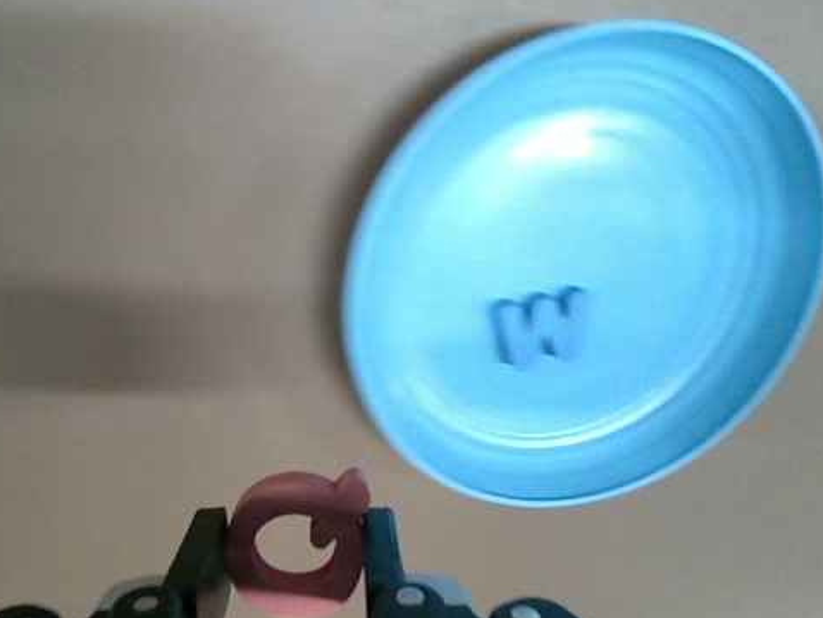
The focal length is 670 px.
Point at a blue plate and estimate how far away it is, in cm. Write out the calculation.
Position in the image: (593, 247)
Opposite edges: (399, 451), (775, 74)
Size in the image = √((775 − 399)² + (451 − 74)²) = 532 px
Actual size ≈ 19.5 cm
Depth = focal length × actual size / size in the image = 670 × 19.5 / 532 = 24.6 cm
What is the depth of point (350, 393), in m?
0.283
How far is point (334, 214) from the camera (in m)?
0.255
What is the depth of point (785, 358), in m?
0.280
